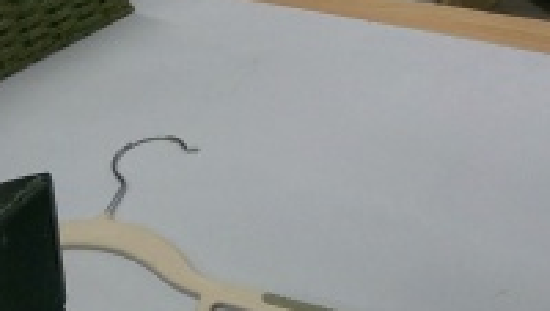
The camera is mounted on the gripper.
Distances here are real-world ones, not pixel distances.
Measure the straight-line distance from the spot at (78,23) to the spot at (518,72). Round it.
14 in
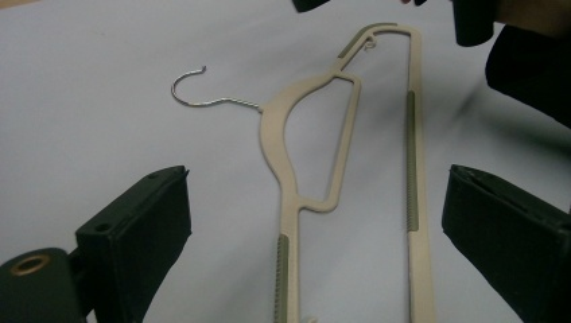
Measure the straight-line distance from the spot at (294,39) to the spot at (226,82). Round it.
4 in
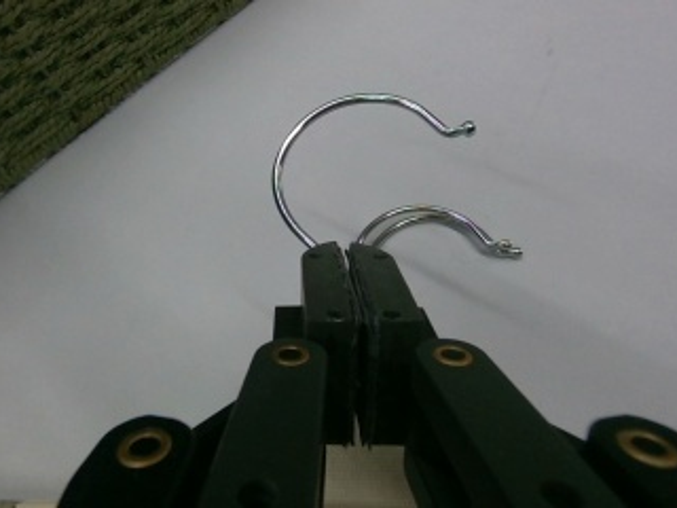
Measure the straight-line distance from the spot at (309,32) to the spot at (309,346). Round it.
9 in
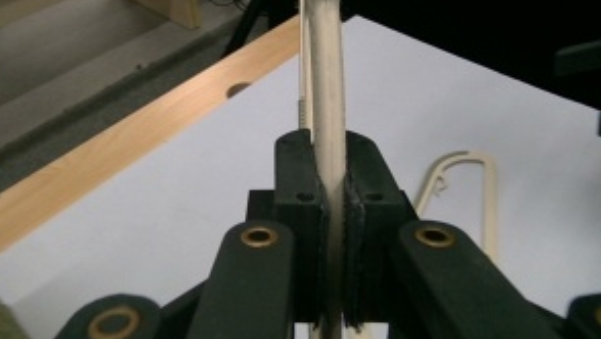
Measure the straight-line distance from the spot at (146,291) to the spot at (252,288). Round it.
15 in
